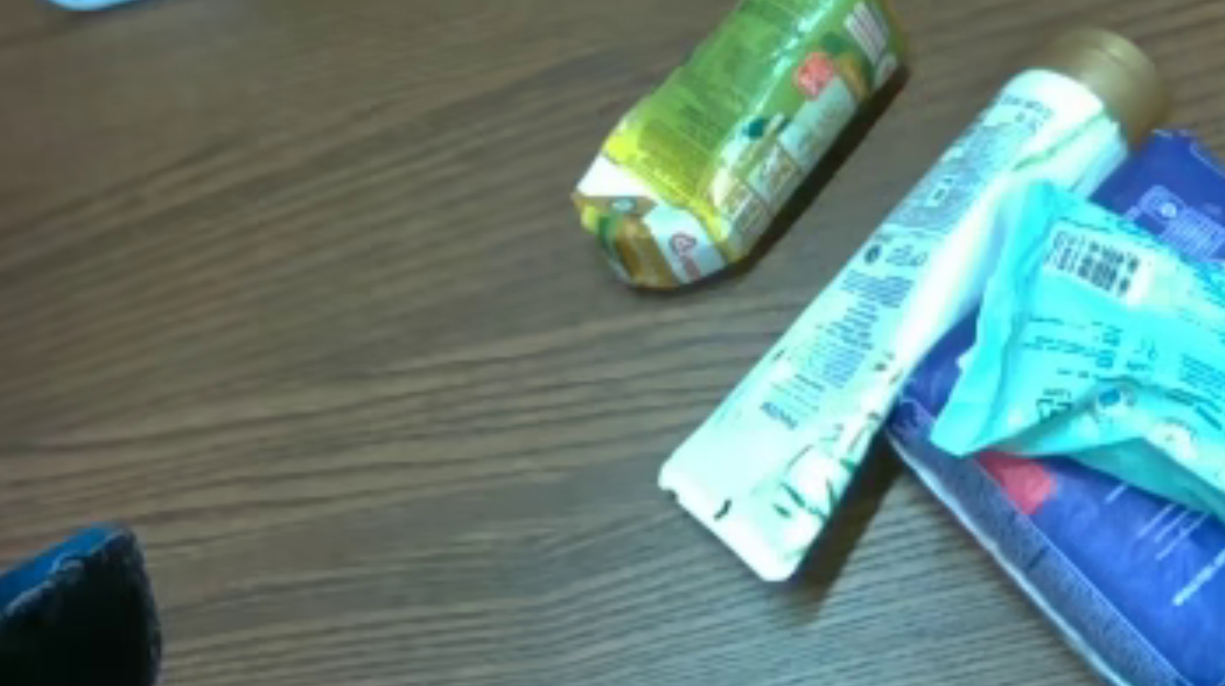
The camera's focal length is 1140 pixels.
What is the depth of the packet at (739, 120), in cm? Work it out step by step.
Real size ≈ 5.9 cm
Edges: (683, 66), (802, 179)
Apparent size = √((802 - 683)² + (179 - 66)²) = 164 px
Depth = focal length · real size / apparent size = 1140 · 5.9 / 164 = 41.0 cm
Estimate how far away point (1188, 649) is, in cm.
28.2
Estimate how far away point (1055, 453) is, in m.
0.303
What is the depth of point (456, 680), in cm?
36.3
